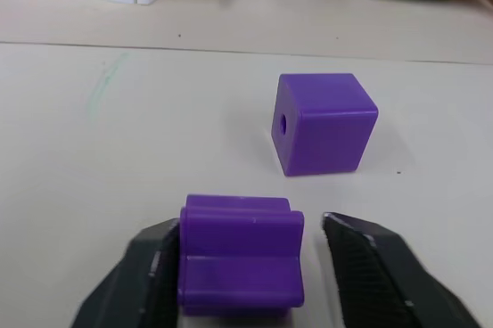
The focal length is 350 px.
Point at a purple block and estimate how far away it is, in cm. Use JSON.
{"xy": [324, 118], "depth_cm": 11.8}
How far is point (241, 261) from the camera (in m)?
0.09
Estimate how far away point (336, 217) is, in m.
0.10
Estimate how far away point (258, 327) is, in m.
0.09
